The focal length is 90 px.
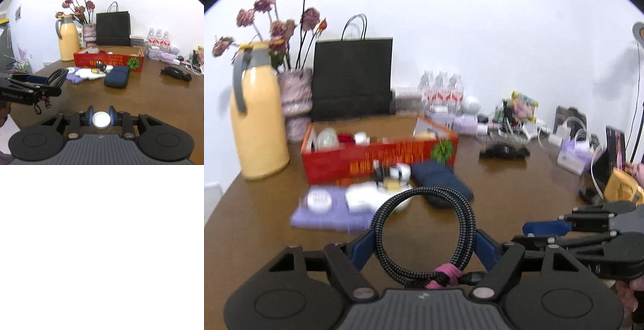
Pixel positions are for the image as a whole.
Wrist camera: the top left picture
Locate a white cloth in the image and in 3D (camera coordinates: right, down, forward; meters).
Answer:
[89, 74], at (-0.046, -0.038, 0.333)

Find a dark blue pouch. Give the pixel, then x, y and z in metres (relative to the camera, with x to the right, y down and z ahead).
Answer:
(116, 79), at (0.043, -0.019, 0.280)

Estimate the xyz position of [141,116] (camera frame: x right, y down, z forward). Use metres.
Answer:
(0.038, 0.030, 0.083)

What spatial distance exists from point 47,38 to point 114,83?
1128 mm

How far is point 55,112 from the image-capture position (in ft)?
0.667

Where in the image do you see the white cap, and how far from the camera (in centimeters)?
(101,120), 11.9 centimeters

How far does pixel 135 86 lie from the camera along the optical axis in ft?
0.932

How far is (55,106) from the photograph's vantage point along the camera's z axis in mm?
221

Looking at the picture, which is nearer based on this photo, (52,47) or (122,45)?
(122,45)

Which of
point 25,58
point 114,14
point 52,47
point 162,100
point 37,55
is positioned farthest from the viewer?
point 25,58

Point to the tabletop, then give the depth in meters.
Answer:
(153, 96), 0.239 meters

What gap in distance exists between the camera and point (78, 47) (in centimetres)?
56.0

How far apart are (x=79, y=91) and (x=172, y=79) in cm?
35.9

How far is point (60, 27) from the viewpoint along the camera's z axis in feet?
1.479

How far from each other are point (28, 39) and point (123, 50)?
1540 millimetres

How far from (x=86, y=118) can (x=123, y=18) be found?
25.26 inches

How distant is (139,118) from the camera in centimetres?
8.4

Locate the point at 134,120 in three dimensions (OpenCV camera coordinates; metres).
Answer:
(0.032, 0.035, 0.086)

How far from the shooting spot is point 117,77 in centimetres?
28.9

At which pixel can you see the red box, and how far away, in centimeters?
[108,61], 39.3 centimeters

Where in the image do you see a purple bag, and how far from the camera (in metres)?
(73, 75), 0.350 metres

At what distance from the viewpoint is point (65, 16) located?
43.2cm
